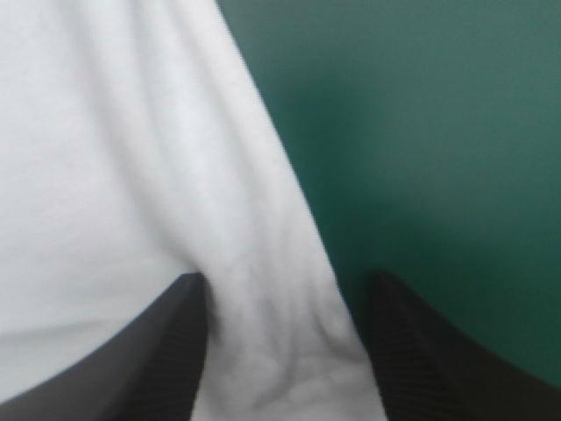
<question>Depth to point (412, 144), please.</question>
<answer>Around 10.6 centimetres.</answer>
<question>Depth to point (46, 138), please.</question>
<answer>Around 11.4 centimetres.</answer>
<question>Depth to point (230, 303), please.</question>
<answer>Around 12.0 centimetres.</answer>
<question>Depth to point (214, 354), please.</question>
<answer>Around 12.4 centimetres.</answer>
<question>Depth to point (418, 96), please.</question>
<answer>Around 10.4 centimetres.</answer>
